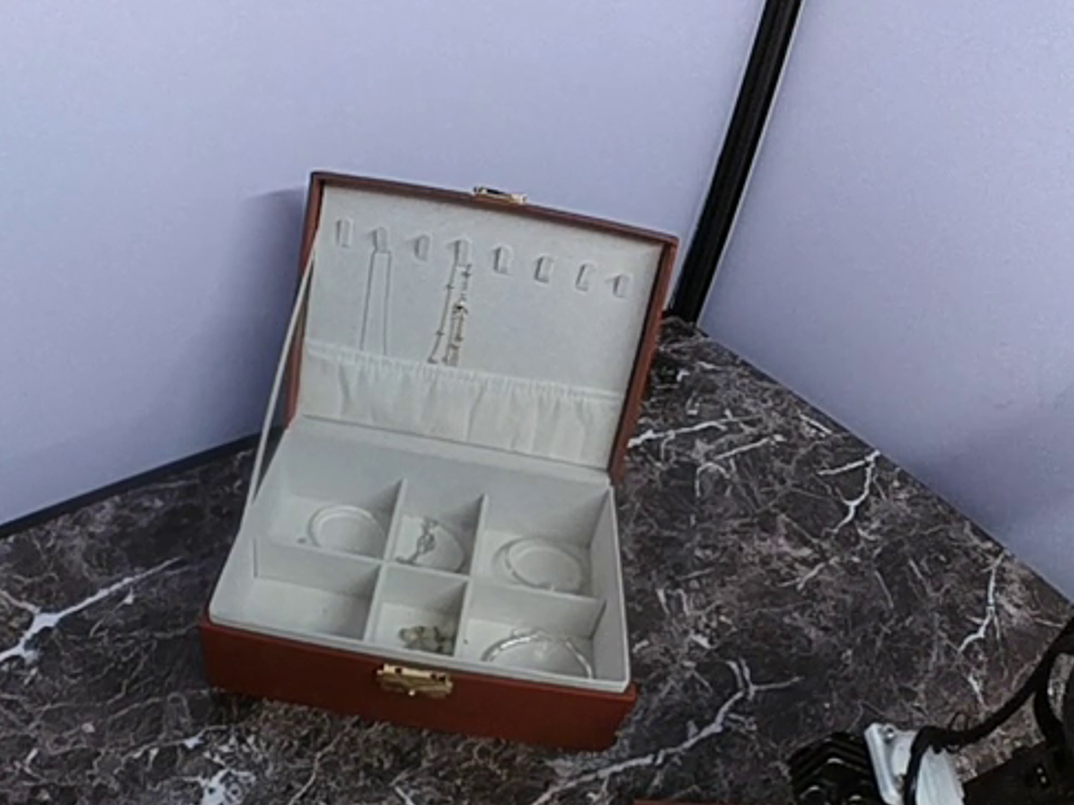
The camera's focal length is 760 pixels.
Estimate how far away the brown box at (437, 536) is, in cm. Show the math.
Real size ≈ 31.5 cm
Endpoints: (408, 722), (493, 192)
Apparent size = √((493 − 408)² + (722 − 192)²) = 537 px
Depth = focal length × real size / apparent size = 760 × 31.5 / 537 = 44.6 cm
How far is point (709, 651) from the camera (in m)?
0.490
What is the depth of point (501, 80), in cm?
54.8
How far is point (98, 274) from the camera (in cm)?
42.5
